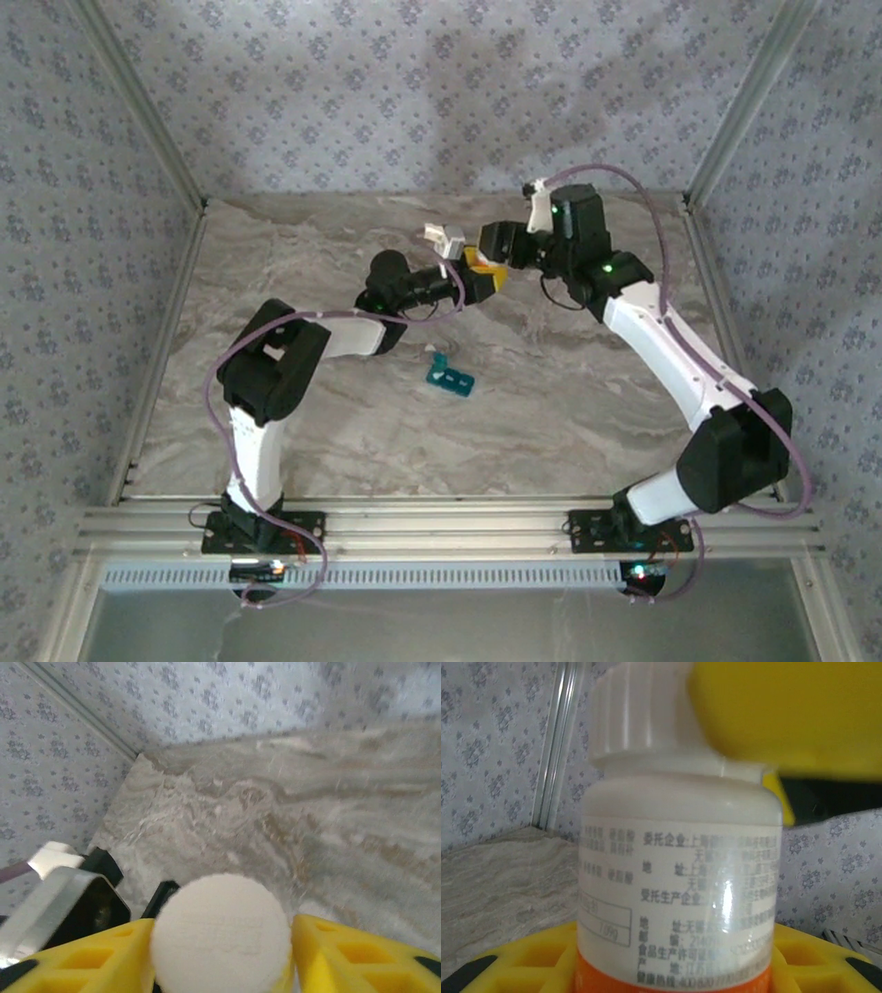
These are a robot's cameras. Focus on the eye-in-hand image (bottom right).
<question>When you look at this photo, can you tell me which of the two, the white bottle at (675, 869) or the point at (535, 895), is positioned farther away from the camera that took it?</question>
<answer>It would be the point at (535, 895).</answer>
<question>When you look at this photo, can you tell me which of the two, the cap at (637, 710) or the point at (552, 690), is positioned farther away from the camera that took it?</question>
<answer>It would be the point at (552, 690).</answer>
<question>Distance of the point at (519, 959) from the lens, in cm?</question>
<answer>I'd estimate 6.4 centimetres.</answer>
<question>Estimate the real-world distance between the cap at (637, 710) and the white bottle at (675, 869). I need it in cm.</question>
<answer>The distance is about 3.2 centimetres.</answer>
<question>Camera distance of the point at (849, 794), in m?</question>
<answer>Its depth is about 0.099 metres.</answer>
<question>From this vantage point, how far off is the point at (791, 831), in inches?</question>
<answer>That's 22.9 inches.</answer>
